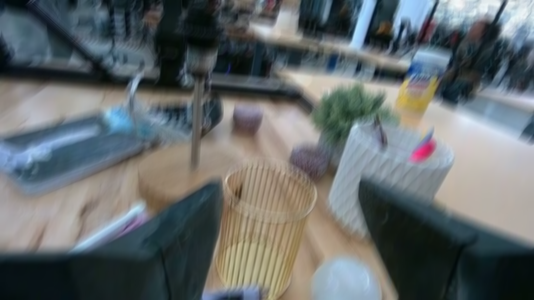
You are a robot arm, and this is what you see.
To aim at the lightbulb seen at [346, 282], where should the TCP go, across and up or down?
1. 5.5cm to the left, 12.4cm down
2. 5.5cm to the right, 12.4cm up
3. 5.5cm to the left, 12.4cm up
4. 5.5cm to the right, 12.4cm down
4
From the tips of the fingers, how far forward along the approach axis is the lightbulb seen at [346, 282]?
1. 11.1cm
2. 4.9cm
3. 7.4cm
3
